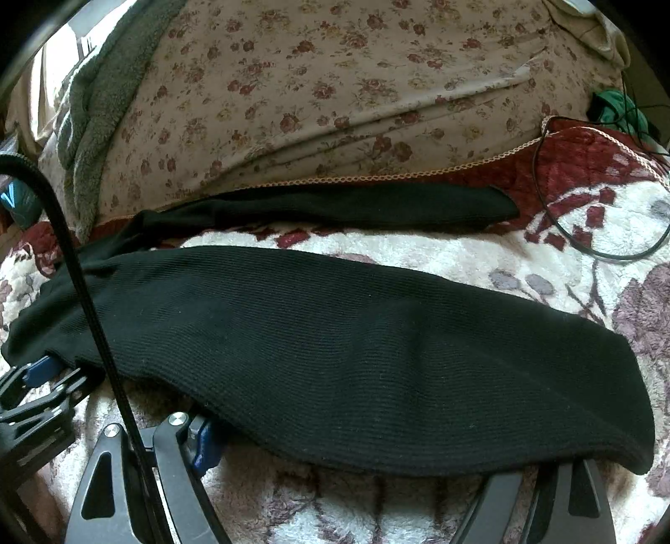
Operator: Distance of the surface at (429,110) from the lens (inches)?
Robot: 9.4 in.
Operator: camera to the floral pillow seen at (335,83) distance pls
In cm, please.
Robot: Depth: 24.6 cm.
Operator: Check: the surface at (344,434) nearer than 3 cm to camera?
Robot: no
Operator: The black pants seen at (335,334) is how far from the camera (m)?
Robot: The black pants seen at (335,334) sits about 0.111 m away.
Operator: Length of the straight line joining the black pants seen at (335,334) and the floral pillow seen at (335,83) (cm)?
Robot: About 32.0 cm apart.
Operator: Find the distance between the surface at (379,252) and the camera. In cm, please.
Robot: The camera is 17.7 cm from the surface at (379,252).
